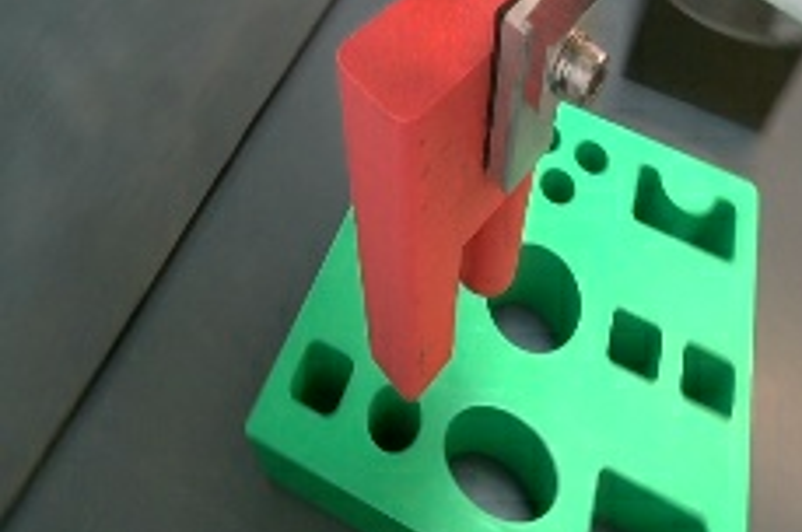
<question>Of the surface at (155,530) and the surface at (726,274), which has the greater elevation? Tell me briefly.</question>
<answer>Of the surface at (155,530) and the surface at (726,274), the surface at (726,274) is higher.</answer>
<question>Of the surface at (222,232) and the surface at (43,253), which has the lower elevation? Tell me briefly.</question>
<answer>The one that's lower is the surface at (222,232).</answer>
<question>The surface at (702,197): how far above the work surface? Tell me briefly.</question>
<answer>Measured up from the work surface, the surface at (702,197) is at 5.0 cm.</answer>
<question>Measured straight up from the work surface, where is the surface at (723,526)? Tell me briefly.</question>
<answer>Relative to the work surface, the height of the surface at (723,526) is 5.1 cm.</answer>
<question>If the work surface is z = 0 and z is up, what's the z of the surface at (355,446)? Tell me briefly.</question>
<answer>Relative to the work surface, the height of the surface at (355,446) is 5.1 cm.</answer>
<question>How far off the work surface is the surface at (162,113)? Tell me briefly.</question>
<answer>Relative to the work surface, the height of the surface at (162,113) is 4.4 cm.</answer>
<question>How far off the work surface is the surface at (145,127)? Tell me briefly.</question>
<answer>Measured up from the work surface, the surface at (145,127) is at 4.6 cm.</answer>
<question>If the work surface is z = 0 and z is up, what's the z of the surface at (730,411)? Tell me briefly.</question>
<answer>Relative to the work surface, the height of the surface at (730,411) is 4.7 cm.</answer>
